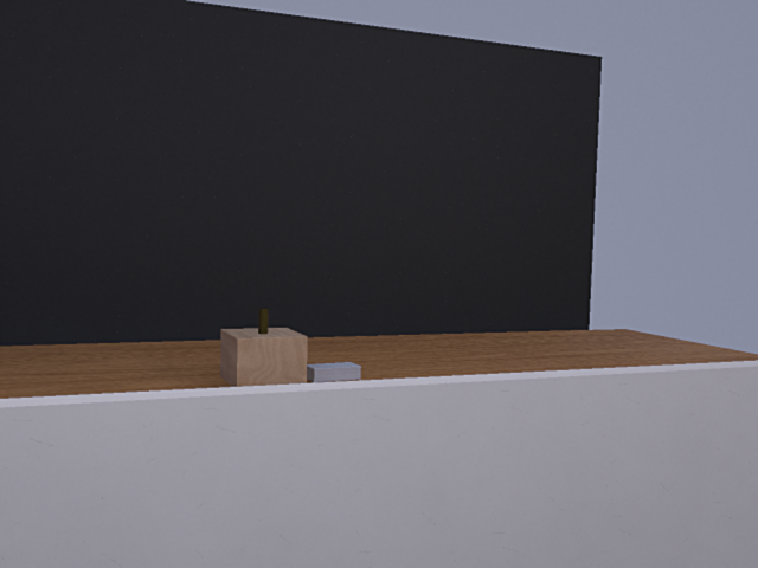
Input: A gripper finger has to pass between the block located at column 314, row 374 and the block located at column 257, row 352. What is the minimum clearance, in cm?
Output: 1.3 cm
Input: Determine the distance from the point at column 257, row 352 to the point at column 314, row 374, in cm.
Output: 8.6 cm
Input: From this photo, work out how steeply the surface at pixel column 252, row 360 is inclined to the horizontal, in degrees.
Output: 90°
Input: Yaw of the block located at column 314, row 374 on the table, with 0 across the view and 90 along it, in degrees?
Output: 28°
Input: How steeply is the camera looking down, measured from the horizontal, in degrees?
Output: 4°
